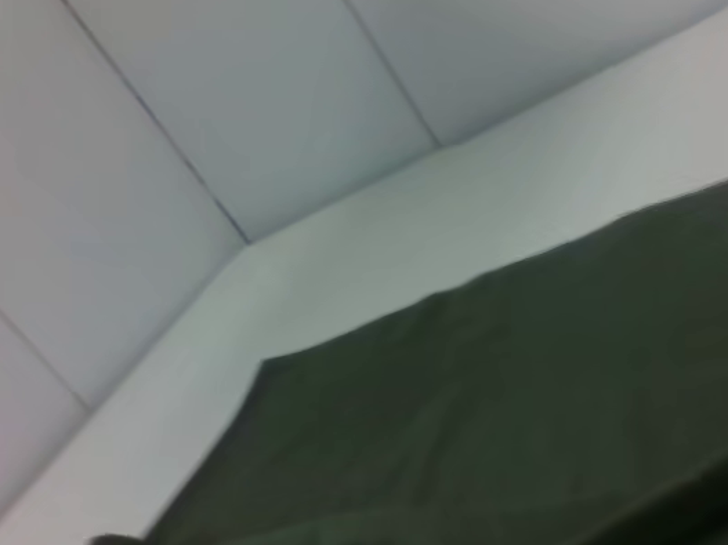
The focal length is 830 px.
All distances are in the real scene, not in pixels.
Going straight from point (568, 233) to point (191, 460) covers 14.3 inches.
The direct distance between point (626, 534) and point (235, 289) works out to 32.8 inches.
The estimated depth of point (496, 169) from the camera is 34.2 inches.
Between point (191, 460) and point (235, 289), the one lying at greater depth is point (235, 289).
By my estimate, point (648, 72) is 32.8 inches from the camera.
